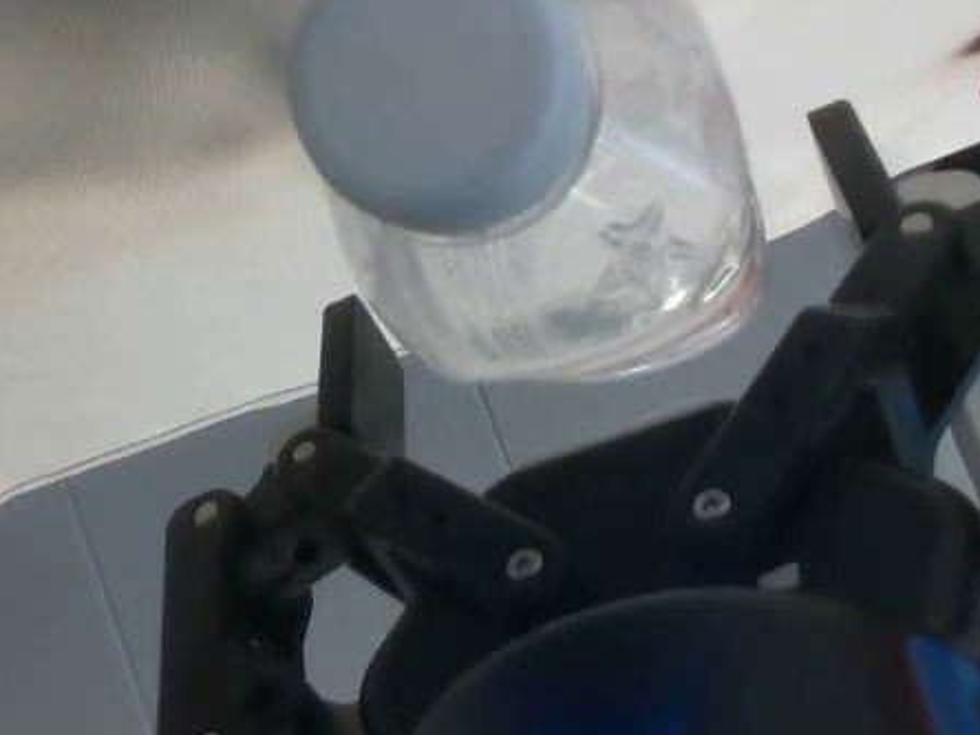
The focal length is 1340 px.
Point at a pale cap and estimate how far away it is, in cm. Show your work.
Location: (444, 73)
Endpoints: (305, 144), (572, 16)
Size in the image = sqrt((572 - 305)**2 + (144 - 16)**2) = 296 px
Physical size ~ 3.2 cm
Distance from the camera = focal length * physical size / size in the image = 1340 * 3.2 / 296 = 14.5 cm
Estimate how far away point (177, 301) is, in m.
0.36
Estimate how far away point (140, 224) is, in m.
0.28
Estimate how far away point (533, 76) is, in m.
0.14
